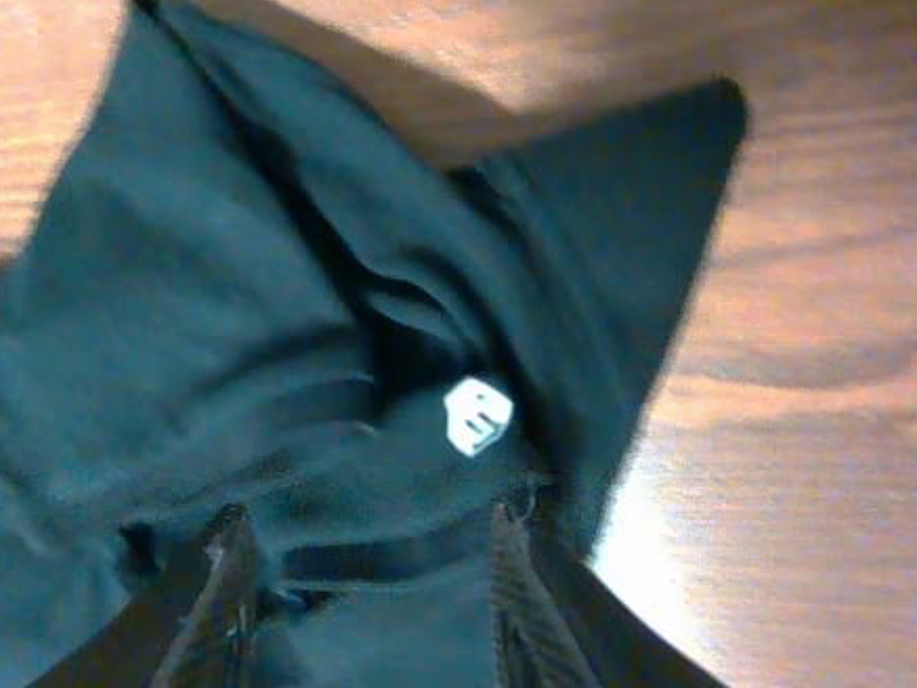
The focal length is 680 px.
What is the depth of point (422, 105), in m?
0.212
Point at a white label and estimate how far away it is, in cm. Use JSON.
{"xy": [479, 405], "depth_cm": 19.3}
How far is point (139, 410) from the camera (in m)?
0.220
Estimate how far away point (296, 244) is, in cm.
20.4
